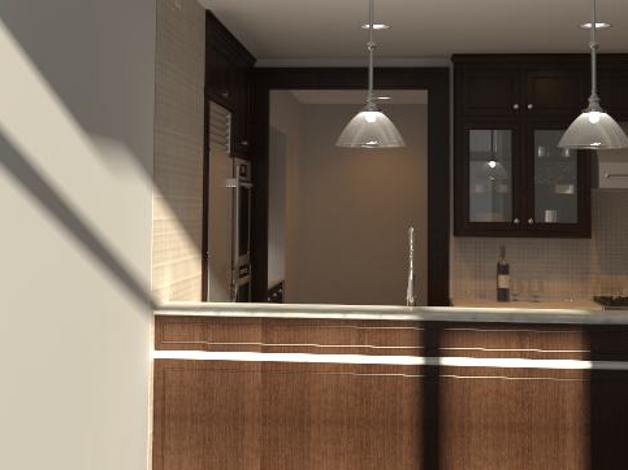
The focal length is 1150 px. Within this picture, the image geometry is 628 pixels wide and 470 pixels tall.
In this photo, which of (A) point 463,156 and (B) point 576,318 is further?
(A) point 463,156

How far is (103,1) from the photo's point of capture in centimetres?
398

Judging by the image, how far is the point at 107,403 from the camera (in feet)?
13.8

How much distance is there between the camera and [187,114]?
565 cm

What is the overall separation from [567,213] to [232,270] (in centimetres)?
232

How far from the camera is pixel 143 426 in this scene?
481 centimetres

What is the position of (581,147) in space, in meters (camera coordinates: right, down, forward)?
(1.22, -0.40, 5.24)

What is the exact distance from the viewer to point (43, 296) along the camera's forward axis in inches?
134

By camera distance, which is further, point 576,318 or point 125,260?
point 576,318

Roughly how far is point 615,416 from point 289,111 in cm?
608

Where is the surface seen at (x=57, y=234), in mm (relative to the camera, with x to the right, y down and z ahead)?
(-787, -2, 3520)

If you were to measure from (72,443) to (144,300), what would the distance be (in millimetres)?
1103

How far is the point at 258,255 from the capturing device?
8.26 m

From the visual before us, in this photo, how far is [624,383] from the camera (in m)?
4.84

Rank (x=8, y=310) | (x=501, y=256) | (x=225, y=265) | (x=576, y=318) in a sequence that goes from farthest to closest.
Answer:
(x=501, y=256) → (x=225, y=265) → (x=576, y=318) → (x=8, y=310)

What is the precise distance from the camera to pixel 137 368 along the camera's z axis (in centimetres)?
467

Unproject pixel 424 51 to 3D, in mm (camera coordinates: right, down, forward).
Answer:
(749, -1244, 7713)

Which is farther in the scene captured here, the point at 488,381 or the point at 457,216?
the point at 457,216

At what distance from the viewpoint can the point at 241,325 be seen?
16.2ft

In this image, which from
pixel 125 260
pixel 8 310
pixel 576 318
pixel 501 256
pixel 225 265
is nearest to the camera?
pixel 8 310

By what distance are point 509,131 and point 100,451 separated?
4.49 metres

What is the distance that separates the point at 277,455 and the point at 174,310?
744 mm

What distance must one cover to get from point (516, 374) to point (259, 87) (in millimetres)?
3938
